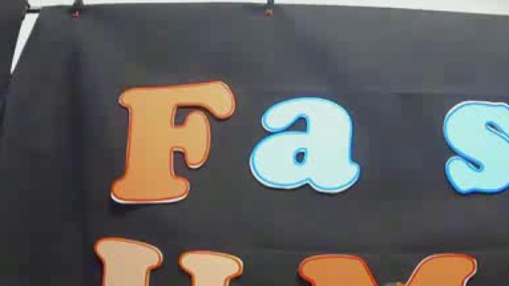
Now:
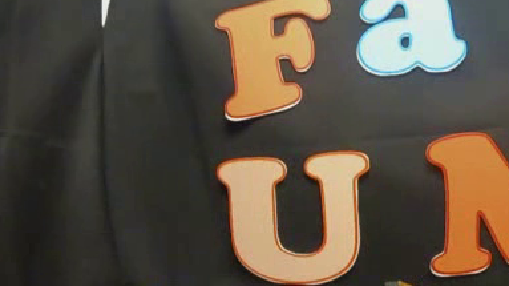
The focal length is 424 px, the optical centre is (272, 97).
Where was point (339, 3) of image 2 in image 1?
[244, 104]
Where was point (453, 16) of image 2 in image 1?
[353, 138]
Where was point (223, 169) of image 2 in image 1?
[102, 245]
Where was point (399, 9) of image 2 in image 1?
[301, 122]
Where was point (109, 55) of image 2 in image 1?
[11, 105]
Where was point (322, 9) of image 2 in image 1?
[226, 108]
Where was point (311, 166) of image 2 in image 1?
[186, 261]
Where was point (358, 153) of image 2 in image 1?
[232, 257]
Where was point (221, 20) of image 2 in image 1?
[126, 97]
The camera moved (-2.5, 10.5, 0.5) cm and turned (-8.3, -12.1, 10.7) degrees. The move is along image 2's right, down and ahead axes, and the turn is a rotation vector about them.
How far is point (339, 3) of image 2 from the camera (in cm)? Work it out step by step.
In image 1: (244, 104)
Lens distortion: too large to triangulate
Estimated depth ≈ 87.4 cm
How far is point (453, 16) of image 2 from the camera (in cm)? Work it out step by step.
In image 1: (353, 138)
Lens distortion: too large to triangulate
Estimated depth ≈ 77.5 cm
